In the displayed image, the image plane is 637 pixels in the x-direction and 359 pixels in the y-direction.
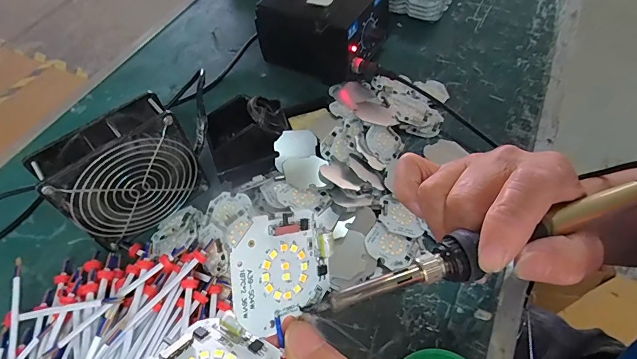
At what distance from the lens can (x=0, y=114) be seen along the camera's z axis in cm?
154.7

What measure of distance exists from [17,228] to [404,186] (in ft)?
1.381

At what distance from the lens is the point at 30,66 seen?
1.747 meters

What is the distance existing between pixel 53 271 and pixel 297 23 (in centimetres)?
37.6

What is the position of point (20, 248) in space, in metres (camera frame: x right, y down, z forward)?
(-0.307, 0.071, 0.393)

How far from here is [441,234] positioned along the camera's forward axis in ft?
0.648

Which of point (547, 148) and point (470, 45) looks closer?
point (547, 148)

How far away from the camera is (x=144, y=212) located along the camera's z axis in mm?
373

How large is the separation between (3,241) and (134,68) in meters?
0.279

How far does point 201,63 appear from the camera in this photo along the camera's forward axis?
1.805 feet

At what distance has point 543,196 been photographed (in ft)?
0.524

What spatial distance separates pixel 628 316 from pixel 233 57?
26.15 inches

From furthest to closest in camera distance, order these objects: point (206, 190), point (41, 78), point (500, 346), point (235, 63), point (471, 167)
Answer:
point (41, 78) > point (235, 63) > point (206, 190) > point (500, 346) > point (471, 167)

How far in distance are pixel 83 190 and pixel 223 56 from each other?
0.308m

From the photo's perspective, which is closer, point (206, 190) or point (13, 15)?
point (206, 190)

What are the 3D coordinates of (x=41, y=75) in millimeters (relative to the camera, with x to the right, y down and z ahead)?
(-1231, -464, 1695)

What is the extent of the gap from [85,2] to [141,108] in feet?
6.937

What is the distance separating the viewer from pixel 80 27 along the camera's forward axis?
1912 millimetres

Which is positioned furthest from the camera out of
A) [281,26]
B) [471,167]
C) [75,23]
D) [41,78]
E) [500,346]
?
[75,23]

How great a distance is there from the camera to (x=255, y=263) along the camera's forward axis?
0.148m

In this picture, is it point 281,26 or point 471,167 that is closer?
point 471,167

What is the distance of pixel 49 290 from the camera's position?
0.360m

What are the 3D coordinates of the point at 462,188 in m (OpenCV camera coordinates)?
(0.072, 0.004, 0.189)
